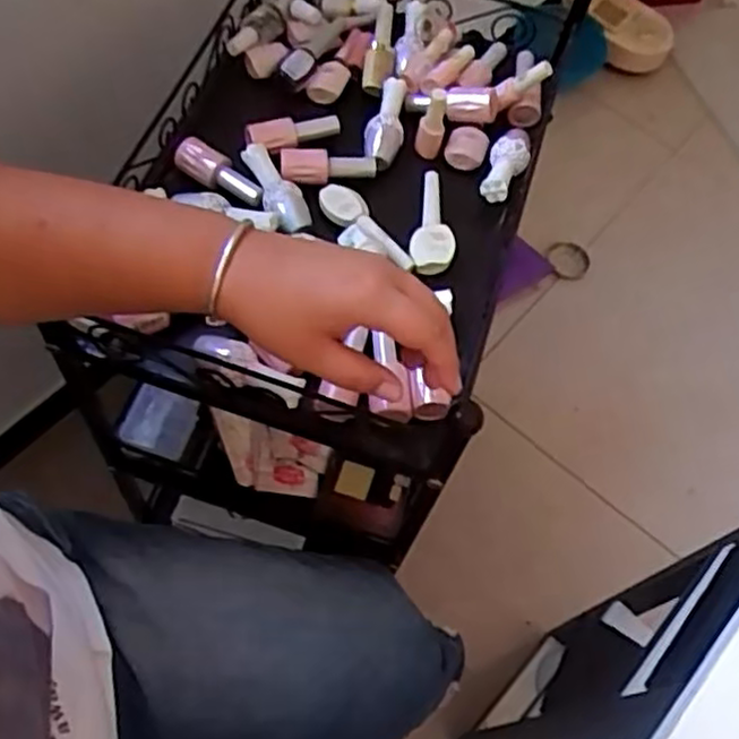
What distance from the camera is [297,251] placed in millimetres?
450

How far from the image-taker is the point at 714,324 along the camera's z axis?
1.50 m

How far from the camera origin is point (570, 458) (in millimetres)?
1388

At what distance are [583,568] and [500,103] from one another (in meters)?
0.76

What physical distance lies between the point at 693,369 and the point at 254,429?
0.95 meters

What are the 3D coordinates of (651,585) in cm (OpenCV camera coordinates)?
(32.1, 24.6, 91.2)

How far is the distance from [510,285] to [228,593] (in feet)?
3.14

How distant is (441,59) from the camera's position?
2.466 ft

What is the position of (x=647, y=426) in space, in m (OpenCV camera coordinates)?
(0.479, 0.097, 1.374)

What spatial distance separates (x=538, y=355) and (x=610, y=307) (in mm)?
181

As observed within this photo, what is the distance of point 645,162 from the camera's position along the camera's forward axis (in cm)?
160.6

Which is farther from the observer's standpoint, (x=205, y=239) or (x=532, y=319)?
(x=532, y=319)

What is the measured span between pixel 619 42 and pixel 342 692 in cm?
147.9

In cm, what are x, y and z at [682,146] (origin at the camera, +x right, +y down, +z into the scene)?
(64.9, -46.3, 164.6)

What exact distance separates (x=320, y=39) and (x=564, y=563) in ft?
2.73

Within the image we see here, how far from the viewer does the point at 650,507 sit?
4.594 ft

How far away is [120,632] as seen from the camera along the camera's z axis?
1.843 ft

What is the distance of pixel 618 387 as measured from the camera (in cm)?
137.6

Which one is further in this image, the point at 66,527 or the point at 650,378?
the point at 650,378

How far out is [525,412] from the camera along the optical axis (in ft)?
4.51

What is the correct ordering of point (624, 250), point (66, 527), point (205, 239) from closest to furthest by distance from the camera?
point (205, 239)
point (66, 527)
point (624, 250)

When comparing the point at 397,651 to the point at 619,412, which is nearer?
the point at 397,651

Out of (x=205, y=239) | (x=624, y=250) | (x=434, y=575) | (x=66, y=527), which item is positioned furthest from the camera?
(x=624, y=250)
